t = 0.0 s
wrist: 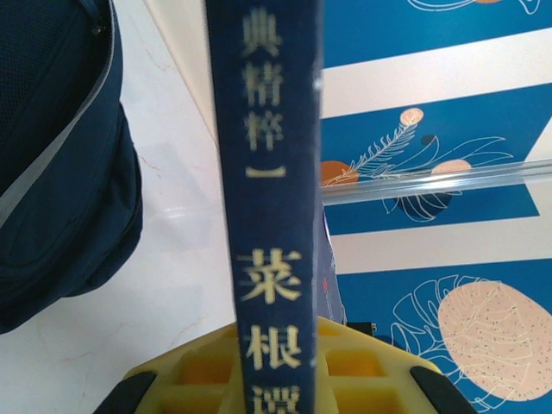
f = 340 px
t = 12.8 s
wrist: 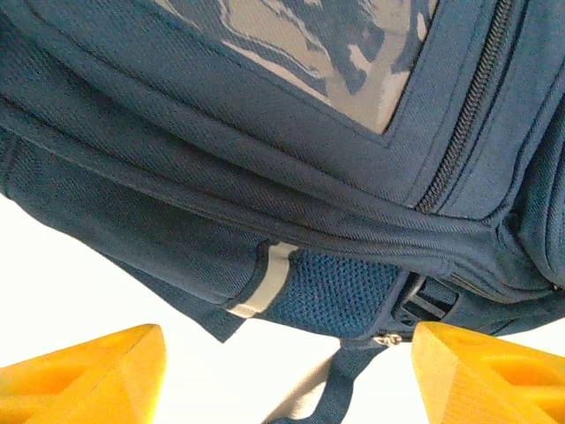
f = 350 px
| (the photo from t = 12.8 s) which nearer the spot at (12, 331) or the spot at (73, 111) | The spot at (73, 111) |
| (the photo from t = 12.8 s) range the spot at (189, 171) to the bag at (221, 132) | 1.7 cm |
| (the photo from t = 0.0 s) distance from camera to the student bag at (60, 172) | 19.3 cm |
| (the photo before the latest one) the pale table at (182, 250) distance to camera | 53.7 cm |
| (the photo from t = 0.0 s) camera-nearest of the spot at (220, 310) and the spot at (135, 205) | The spot at (135, 205) |
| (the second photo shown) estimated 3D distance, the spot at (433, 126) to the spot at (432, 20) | 3.8 cm |
